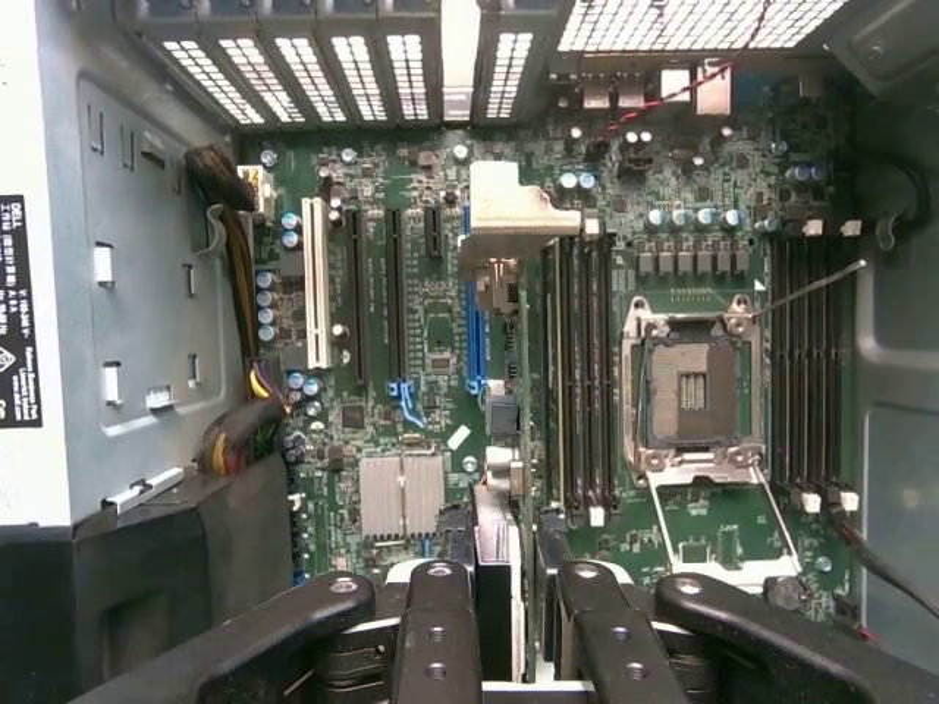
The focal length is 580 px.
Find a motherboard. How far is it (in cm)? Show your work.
Position in the image: (627, 333)
Endpoints: (276, 362), (850, 348)
Size in the image = sqrt((850 - 276)^2 + (362 - 348)^2) = 574 px
True size ≈ 30.9 cm
Depth = focal length * true size / size in the image = 580 * 30.9 / 574 = 31.2 cm
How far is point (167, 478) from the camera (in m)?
0.213
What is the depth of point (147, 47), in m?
0.206
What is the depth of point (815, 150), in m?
0.307
